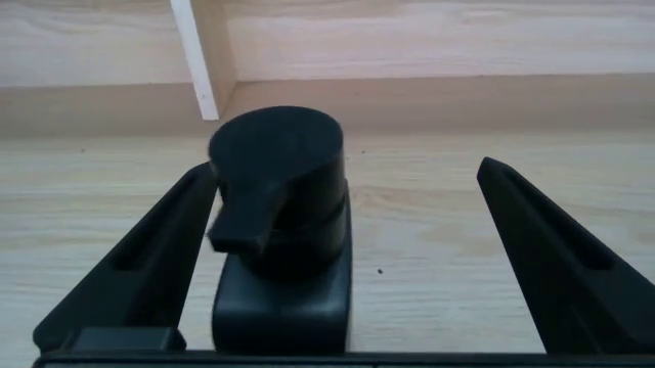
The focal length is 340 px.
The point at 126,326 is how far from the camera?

~6.3 centimetres

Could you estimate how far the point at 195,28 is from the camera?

~30.3 centimetres

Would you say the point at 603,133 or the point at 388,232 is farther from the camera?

the point at 603,133

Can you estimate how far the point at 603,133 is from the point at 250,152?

~32.9 centimetres

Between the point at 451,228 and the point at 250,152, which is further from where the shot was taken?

the point at 451,228

